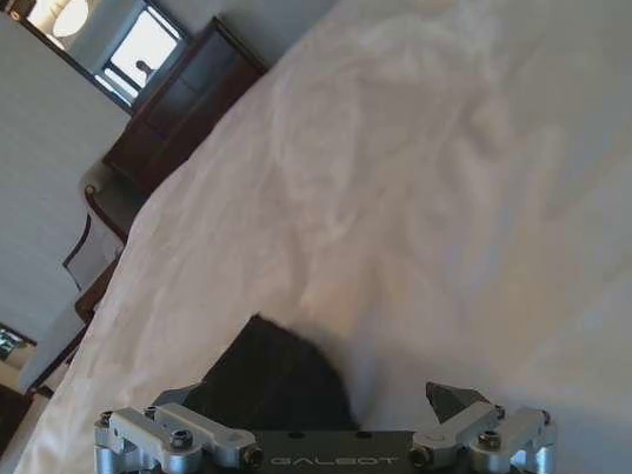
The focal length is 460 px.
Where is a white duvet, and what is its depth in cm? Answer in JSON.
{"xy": [438, 194], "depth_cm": 30.2}
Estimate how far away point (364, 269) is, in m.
0.317
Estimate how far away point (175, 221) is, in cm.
96.6
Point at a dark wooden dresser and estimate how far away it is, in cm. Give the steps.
Location: (185, 102)
Endpoints: (121, 173), (239, 41)
Size in pixels = sqrt((239 - 121)^2 + (173 - 41)^2) = 177 px
Physical size ≈ 114.6 cm
Depth = focal length * physical size / size in pixels = 460 * 114.6 / 177 = 297.8 cm
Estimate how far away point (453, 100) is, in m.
0.399
